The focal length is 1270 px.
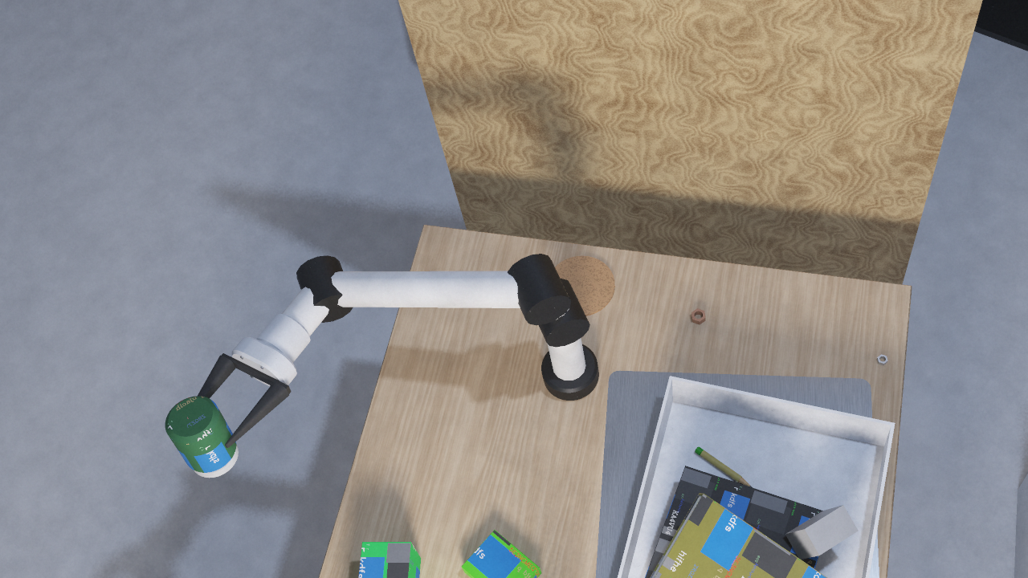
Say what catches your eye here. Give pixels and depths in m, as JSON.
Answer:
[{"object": "box", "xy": [499, 560], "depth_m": 1.680}, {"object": "nut", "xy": [698, 312], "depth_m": 1.849}]

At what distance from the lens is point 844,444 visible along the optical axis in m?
1.73

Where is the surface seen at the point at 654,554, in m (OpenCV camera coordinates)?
(0.181, 0.340, 1.624)

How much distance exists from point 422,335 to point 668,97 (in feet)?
1.65

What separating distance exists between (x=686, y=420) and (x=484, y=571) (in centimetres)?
35.1

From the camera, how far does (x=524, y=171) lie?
2.08 m

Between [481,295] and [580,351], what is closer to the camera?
[481,295]

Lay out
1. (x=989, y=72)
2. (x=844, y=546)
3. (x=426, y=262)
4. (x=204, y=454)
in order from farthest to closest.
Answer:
(x=989, y=72)
(x=426, y=262)
(x=844, y=546)
(x=204, y=454)

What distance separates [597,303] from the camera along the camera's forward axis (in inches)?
74.01

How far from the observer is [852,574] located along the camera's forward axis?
163.7cm

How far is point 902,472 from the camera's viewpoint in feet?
8.04

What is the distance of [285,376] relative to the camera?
1615 mm

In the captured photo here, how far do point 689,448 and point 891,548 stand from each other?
32.71 inches

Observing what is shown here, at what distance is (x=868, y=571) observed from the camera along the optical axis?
1565mm

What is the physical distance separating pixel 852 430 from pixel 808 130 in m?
0.44

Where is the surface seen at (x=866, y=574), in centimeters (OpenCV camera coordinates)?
(43.6, 35.2, 156.4)

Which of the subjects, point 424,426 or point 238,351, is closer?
point 238,351

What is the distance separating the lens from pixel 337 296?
1.67 m
